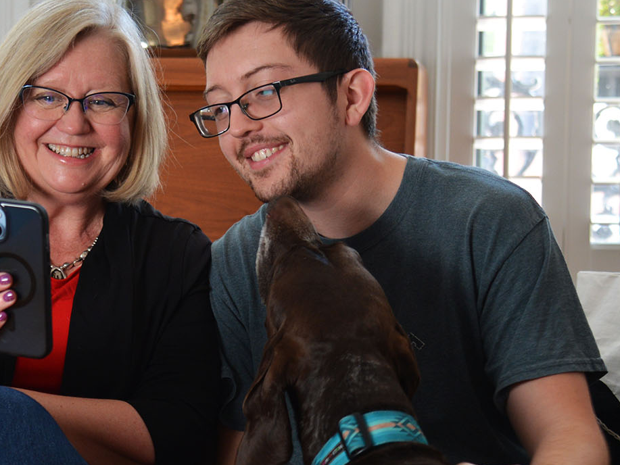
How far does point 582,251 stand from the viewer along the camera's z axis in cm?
384

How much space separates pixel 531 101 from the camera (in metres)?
3.83

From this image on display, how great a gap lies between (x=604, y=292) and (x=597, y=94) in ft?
6.54

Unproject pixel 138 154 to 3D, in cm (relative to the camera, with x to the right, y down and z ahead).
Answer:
(-29, -13, 185)

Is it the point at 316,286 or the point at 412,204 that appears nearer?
the point at 316,286

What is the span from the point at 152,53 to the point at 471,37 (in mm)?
1134

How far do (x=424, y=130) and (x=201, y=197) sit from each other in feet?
2.58

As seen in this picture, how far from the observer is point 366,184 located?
1691 mm

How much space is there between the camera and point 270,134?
5.49 ft

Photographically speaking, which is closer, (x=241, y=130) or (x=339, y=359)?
(x=339, y=359)

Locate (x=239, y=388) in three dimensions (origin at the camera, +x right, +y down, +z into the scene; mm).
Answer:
(-114, 252, 1738)

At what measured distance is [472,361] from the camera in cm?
161

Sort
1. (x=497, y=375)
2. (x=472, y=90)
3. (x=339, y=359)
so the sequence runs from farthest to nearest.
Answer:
(x=472, y=90)
(x=497, y=375)
(x=339, y=359)

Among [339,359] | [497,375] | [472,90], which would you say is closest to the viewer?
[339,359]

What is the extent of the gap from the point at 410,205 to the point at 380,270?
112mm

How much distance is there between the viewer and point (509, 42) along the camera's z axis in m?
3.81

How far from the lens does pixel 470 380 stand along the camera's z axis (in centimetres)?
160

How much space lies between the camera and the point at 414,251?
162 cm

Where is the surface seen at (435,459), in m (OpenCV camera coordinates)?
(0.14, 0.25, 1.22)

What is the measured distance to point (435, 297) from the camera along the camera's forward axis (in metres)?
1.60

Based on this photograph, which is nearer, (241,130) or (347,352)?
(347,352)

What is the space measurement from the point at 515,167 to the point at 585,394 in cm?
239

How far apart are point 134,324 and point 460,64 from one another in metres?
2.37
